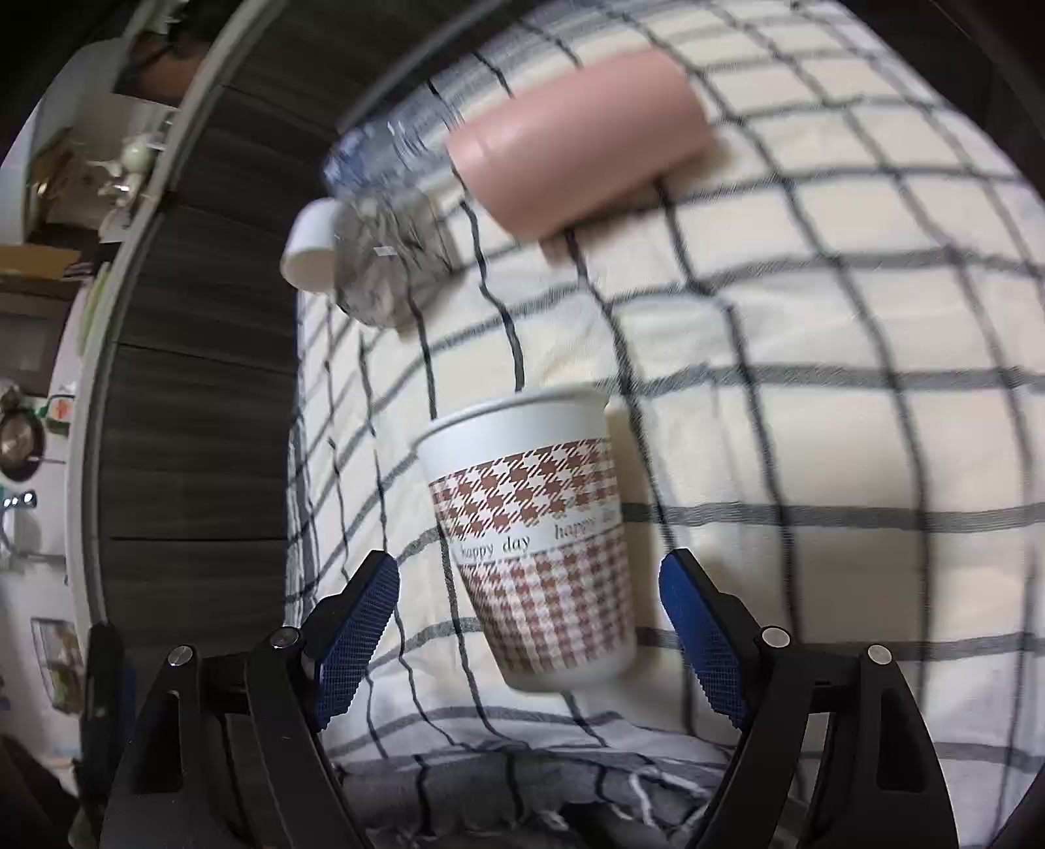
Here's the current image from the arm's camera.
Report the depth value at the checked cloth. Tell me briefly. 11.5 centimeters or so.
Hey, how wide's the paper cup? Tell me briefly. About 5.6 centimeters, judging by the image.
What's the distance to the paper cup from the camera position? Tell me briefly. Roughly 11.2 centimeters.
